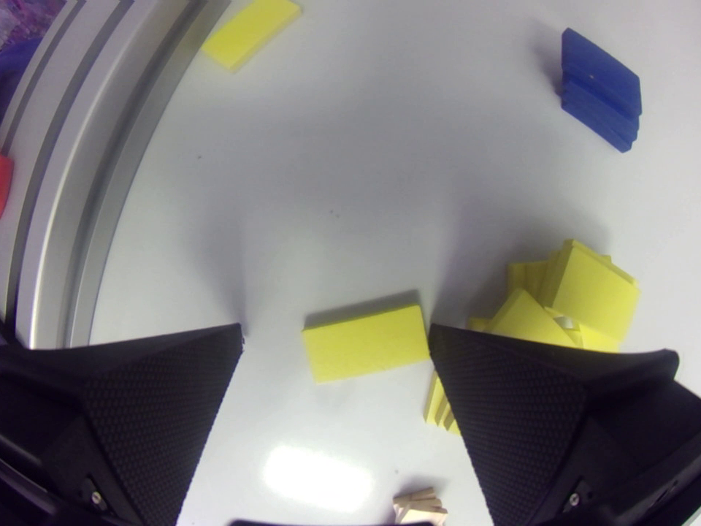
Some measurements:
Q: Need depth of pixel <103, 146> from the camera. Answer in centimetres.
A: 9.0
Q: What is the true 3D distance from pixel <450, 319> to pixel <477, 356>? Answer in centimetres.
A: 3.8
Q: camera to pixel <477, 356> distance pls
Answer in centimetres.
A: 8.1
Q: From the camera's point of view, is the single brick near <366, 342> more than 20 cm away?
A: no
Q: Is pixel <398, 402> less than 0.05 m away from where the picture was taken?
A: no
